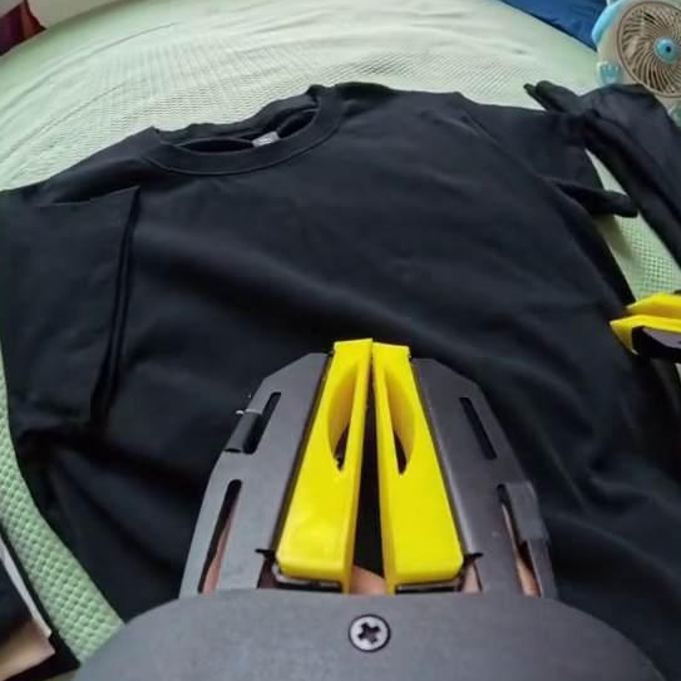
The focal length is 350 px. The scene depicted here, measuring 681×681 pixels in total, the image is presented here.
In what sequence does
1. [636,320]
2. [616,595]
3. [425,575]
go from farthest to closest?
[636,320]
[616,595]
[425,575]

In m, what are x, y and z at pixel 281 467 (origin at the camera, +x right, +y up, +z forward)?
(-0.014, -0.029, 0.078)

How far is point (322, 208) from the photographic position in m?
0.246

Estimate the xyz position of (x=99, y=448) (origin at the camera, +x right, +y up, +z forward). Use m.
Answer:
(-0.136, -0.057, 0.165)

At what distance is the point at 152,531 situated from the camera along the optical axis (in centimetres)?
15.2

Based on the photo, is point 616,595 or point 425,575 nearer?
point 425,575

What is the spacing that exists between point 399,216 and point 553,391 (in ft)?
0.528

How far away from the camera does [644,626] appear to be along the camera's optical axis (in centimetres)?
11.9

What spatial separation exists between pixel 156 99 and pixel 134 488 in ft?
1.306

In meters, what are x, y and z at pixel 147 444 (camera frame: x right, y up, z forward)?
(-0.106, -0.054, 0.170)

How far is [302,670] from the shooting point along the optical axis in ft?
0.124

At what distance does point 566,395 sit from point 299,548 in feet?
0.646

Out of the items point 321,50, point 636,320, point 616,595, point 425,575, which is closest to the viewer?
point 425,575

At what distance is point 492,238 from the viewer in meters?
0.241

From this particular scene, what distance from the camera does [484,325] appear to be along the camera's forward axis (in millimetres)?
209

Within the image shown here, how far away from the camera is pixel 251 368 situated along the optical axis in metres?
0.192

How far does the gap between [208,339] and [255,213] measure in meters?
0.101

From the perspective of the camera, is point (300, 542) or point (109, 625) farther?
point (109, 625)

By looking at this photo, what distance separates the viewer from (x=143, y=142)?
0.255 m

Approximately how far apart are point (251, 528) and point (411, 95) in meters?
0.402

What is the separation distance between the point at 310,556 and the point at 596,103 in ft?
1.756

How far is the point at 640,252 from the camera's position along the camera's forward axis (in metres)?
0.253

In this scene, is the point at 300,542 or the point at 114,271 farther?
the point at 114,271
